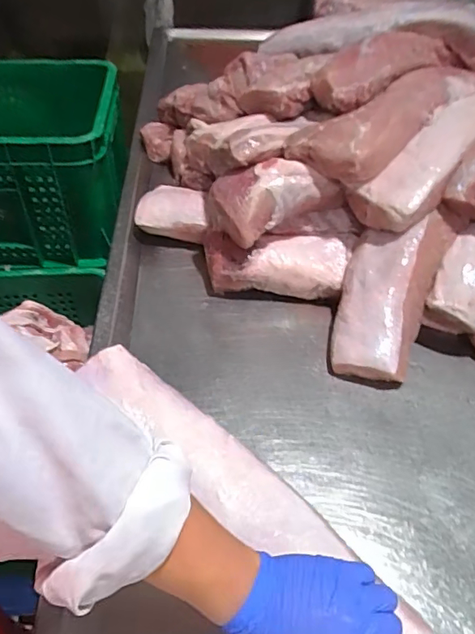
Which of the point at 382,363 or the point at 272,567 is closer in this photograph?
the point at 272,567

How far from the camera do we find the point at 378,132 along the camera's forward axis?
2.418 ft

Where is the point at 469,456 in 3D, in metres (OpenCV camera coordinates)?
(0.284, 0.170, 0.620)

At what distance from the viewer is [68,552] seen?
0.34m

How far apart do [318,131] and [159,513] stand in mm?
594

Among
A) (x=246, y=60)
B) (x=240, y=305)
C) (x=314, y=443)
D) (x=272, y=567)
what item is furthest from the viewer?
(x=246, y=60)

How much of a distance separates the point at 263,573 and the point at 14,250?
760 mm

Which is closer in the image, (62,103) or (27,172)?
(27,172)

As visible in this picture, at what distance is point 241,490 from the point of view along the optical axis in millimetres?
519

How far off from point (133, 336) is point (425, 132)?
530 millimetres

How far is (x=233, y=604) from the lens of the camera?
1.247ft

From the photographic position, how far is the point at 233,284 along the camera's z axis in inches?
31.44

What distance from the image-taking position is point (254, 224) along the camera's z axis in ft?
2.47

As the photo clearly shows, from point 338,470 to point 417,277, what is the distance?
0.31 m

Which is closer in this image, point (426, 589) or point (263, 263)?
point (426, 589)

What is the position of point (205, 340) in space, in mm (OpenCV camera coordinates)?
(-47, 35, 739)

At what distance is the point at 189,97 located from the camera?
1097 mm

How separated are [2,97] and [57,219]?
415 mm

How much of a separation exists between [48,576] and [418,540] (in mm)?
381

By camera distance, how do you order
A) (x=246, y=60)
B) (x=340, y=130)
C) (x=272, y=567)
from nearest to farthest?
(x=272, y=567) < (x=340, y=130) < (x=246, y=60)

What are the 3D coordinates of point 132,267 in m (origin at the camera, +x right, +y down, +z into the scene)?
(-0.173, -0.081, 0.838)

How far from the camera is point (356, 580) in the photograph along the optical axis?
1.334ft

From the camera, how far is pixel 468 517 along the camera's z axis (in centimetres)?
56.3
